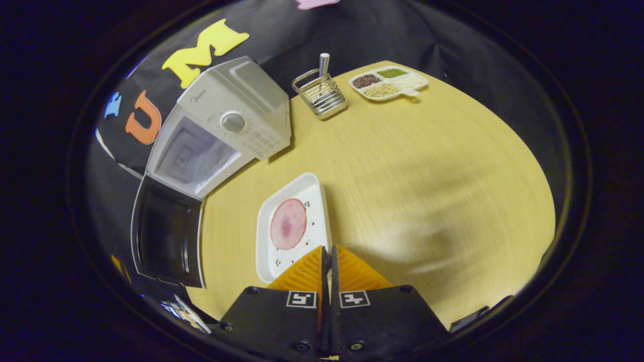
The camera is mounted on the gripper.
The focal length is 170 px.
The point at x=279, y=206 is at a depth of 0.239 metres.
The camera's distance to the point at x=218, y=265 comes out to 0.282 metres.
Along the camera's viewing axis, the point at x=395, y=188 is 0.191 metres out.
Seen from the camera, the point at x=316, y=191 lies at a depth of 0.213 metres.
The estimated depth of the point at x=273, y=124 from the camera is 0.267 metres.
